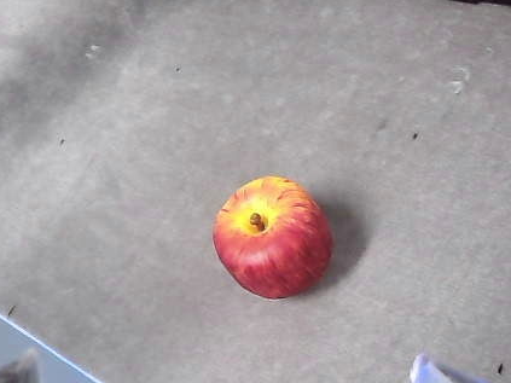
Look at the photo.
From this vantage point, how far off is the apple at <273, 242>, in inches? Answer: about 12.2 inches
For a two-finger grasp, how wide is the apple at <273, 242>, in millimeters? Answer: about 64 millimeters
